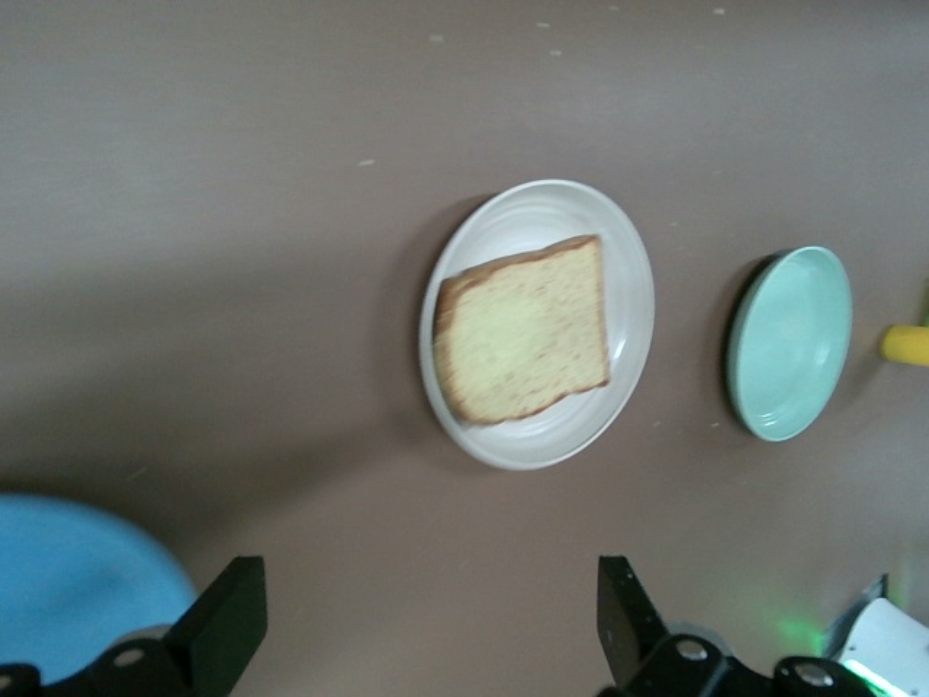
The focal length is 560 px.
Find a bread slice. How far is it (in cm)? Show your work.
Pixel: (520, 323)
Opposite edges: (504, 257), (546, 406)
Apparent size = sqrt((546 - 504)**2 + (406 - 257)**2) = 155 px
Actual size ~ 11.1 cm
Distance from the camera = focal length * actual size / apparent size = 560 * 11.1 / 155 = 40.1 cm
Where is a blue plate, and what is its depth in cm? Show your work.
Pixel: (791, 327)
Opposite edges: (765, 439), (812, 248)
Apparent size = sqrt((812 - 765)**2 + (439 - 248)**2) = 197 px
Actual size ~ 19.6 cm
Distance from the camera = focal length * actual size / apparent size = 560 * 19.6 / 197 = 55.7 cm
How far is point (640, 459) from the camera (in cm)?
50.5
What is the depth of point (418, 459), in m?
0.383
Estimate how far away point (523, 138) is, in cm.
37.8
